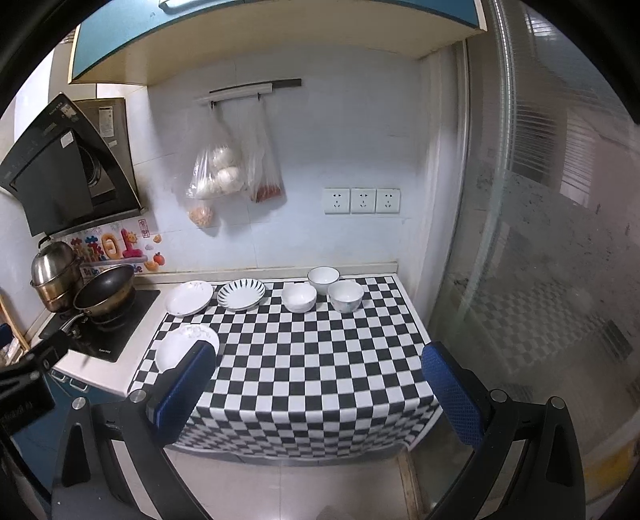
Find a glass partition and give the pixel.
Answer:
(540,240)

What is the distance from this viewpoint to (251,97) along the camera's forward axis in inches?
24.16

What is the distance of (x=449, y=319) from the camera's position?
73.8 centimetres

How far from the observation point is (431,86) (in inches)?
22.60

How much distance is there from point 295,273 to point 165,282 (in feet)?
1.95

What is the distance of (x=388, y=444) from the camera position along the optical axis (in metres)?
0.64

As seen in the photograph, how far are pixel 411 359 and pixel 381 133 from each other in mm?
687

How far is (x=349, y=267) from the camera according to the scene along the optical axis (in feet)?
3.10

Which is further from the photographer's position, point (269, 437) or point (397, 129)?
point (397, 129)

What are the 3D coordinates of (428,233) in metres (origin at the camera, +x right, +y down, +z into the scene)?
(0.342, -0.121, 0.734)

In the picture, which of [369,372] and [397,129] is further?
[397,129]

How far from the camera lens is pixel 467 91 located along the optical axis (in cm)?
47.8

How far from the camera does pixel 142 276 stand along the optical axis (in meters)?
0.93

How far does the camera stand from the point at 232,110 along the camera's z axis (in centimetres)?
63.0

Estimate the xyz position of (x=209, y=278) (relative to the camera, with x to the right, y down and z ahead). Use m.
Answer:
(-0.460, 0.029, 0.949)

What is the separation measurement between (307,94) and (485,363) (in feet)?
3.05

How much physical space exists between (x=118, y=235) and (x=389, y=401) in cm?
120.7
